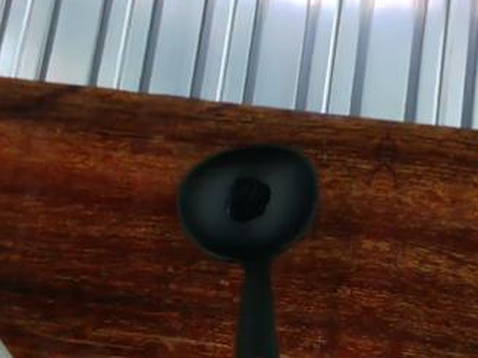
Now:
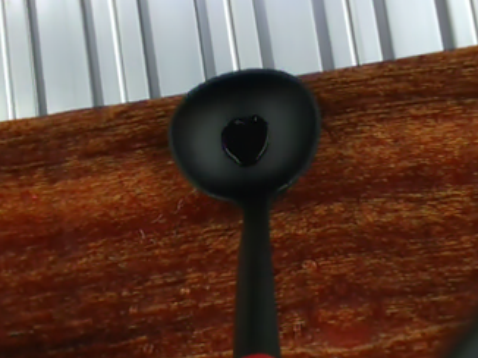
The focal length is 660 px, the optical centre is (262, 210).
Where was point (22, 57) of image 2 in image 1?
[139, 38]
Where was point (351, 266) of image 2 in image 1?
[381, 302]
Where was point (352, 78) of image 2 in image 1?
[428, 135]
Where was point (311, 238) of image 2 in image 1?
[352, 267]
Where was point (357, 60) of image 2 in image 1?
[436, 120]
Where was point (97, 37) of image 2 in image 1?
[210, 38]
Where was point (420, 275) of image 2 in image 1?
[443, 328]
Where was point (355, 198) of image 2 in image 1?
[402, 243]
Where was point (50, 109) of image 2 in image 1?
[151, 88]
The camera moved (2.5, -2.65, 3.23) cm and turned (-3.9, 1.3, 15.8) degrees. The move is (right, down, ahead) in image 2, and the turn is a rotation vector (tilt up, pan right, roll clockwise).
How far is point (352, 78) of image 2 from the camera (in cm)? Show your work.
Match in image 1: (428, 135)
Lens distortion: small
Corrected for the turn = (428, 135) rotated by (3.9, -1.3, -15.8) degrees = (381, 49)
Shift in x = 381 - 352 = 29 px
Pixels from centre = 381 - 262 = 119 px
Depth = (focal length * move right - pixels from centre * move ahead) / shift = (660 * 2.5 - 119 * 3.23) / 29 = (1650 - 384.37) / 29 = 1265.63 / 29 = 43.6 cm
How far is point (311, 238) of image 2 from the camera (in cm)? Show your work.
Match in image 1: (352, 267)
Lens distortion: small
Corrected for the turn = (352, 267) rotated by (3.9, -1.3, -15.8) degrees = (343, 198)
Shift in y = 198 - 238 = -40 px
Pixels from centre = 198 - 210 = -12 px
Depth = (focal length * move down - pixels from centre * move ahead) / shift = (660 * (-2.65) - (-12) * 3.23) / (-40) = (-1749 - (-38.76)) / (-40) = -1710.24 / (-40) = 42.8 cm
